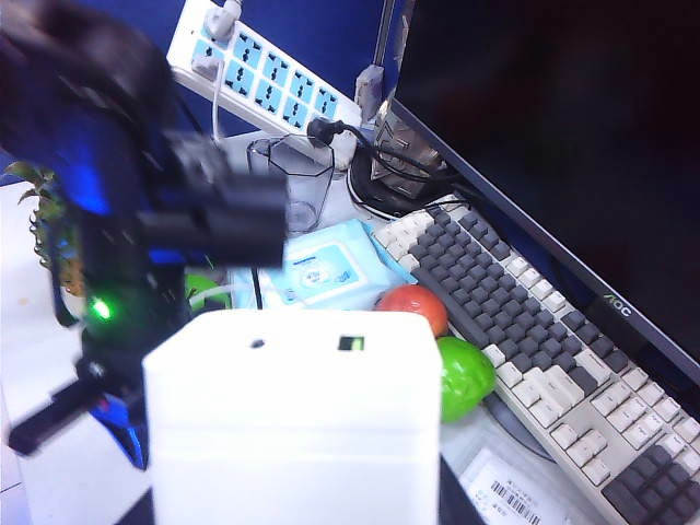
Prompt: How far is pixel <375, 98> from me, looking through this camera?
Response: Approximately 80.6 centimeters.

Prompt: Is pixel <244, 50> more remote from the camera than pixel <109, 61>?
Response: Yep.

Prompt: Estimate depth: pixel <408, 248>.
Response: Approximately 59.1 centimeters.

Prompt: Let me know the depth of pixel <424, 196>.
Response: Approximately 65.3 centimeters.

